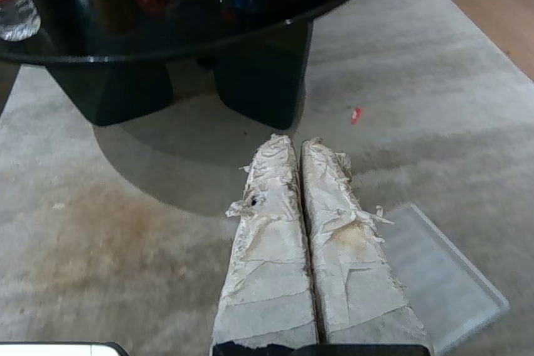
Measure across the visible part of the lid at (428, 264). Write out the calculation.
Physical size ~ 27.8 cm
Endpoints: (391, 210), (475, 333)
Apparent size = sqrt((475 - 391)**2 + (333 - 210)**2) = 149 px
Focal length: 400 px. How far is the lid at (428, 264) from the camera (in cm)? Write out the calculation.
Distance from the camera = focal length * physical size / apparent size = 400 * 27.8 / 149 = 74.6 cm
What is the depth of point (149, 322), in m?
0.76
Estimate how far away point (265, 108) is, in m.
1.03
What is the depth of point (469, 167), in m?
0.94
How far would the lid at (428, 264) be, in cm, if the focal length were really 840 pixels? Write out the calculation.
Distance from the camera = focal length * physical size / apparent size = 840 * 27.8 / 149 = 156.7 cm
